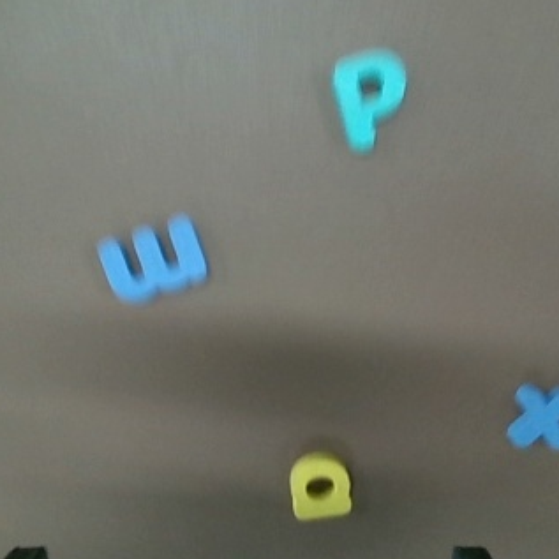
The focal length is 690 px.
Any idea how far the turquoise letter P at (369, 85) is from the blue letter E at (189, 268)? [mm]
96 mm
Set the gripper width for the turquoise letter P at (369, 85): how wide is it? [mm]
23 mm
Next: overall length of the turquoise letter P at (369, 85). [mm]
37 mm
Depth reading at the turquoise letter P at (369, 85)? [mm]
254 mm
